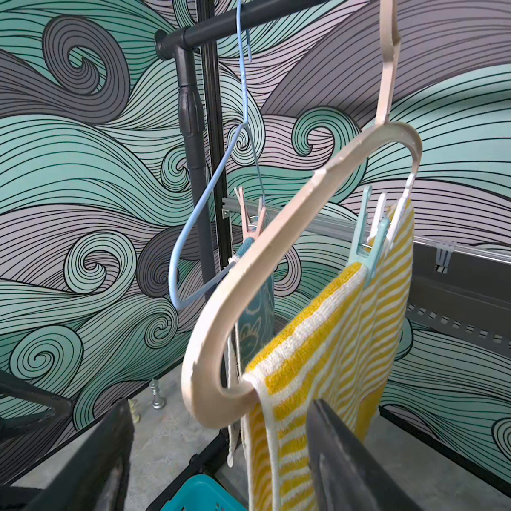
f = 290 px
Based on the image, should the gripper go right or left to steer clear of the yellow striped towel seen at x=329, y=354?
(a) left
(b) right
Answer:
a
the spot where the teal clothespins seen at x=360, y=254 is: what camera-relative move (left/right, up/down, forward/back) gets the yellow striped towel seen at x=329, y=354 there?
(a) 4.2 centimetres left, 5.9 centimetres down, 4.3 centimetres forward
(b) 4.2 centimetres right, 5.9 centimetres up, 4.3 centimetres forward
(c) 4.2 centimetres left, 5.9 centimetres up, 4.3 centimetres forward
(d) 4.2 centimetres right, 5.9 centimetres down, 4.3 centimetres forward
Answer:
b
